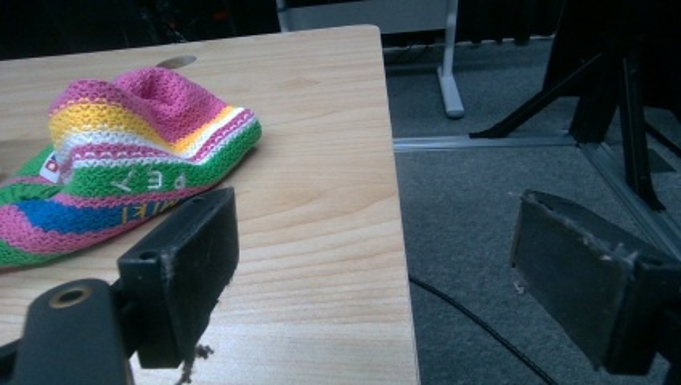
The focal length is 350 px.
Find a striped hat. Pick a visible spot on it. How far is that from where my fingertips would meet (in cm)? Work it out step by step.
Where the fingertips would meet: pixel (367, 212), depth ≈ 11.2 cm
Striped hat: pixel (121, 169), depth ≈ 17.3 cm
Ahead = object depth - fingertip depth = 17.3 - 11.2 = 6.1 cm
Right of the fingertips ≈ -11.8 cm
Down from the fingertips ≈ -1.8 cm
Total distance = √(ahead² + right² + down²) = √(6.1² + (-11.8)² + (-1.8)²) = 13.4 cm
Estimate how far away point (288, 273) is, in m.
0.16
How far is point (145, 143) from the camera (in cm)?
18.6
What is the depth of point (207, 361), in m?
0.13
